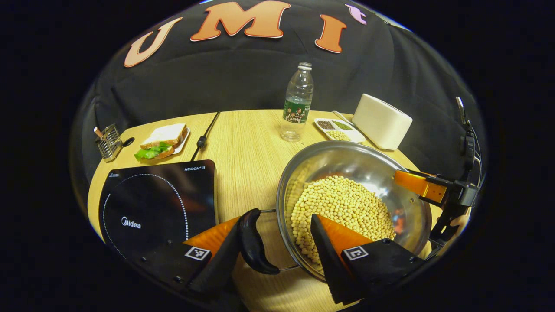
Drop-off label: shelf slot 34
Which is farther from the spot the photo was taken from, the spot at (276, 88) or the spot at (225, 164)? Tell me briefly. The spot at (276, 88) is the more distant one.
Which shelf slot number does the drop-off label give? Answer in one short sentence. The label gives shelf slot 34.
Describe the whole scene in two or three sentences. A wide fisheye view shows a light wooden table with a black induction cooktop, a sandwich, a bottle, a small divided tray, a white box-like object and a metal pan of pale yellow beans. Black and orange gripper fingers reach in from the bottom of the view. Behind the table is a dark cloth with large colourful letters on it.
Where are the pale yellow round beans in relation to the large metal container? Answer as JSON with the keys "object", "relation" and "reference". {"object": "pale yellow beans", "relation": "in", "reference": "large metal container"}
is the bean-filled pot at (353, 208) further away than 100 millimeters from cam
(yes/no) Yes.
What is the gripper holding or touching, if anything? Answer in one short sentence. The gripper appears to be at the black handle of the metal pan.
